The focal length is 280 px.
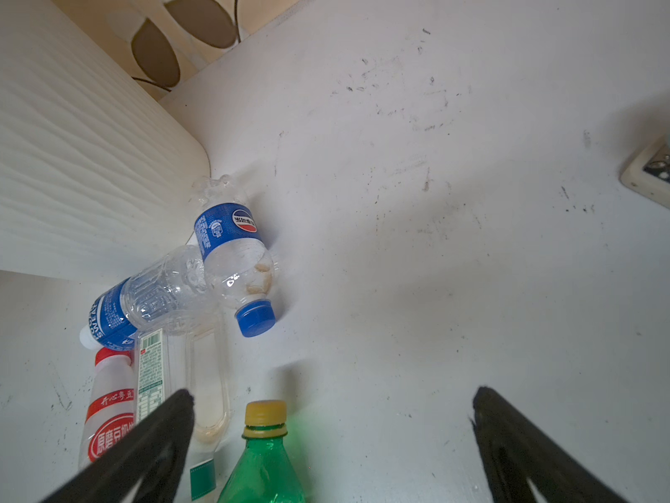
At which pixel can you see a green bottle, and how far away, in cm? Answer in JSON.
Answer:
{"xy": [266, 461], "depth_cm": 19.1}

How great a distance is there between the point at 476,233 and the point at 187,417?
21.6 cm

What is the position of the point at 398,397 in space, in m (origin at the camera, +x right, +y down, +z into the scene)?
(0.047, 0.099, 0.209)

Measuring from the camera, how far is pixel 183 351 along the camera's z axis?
0.853 feet

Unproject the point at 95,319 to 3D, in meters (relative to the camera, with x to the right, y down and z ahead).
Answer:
(-0.237, 0.062, 0.276)

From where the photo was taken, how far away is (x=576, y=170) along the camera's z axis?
210 millimetres

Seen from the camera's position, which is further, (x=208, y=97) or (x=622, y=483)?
(x=208, y=97)

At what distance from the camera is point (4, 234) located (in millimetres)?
218

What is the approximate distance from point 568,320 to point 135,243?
15.12 inches

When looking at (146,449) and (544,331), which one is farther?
(544,331)

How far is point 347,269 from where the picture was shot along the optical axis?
0.839ft

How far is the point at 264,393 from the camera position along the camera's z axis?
0.248 m

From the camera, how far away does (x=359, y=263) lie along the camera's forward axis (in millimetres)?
252

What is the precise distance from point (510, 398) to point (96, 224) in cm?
36.3

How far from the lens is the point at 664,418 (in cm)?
15.7

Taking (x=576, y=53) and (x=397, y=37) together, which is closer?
(x=576, y=53)

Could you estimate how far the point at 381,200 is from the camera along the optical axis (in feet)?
0.870

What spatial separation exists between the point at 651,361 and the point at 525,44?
0.839 feet
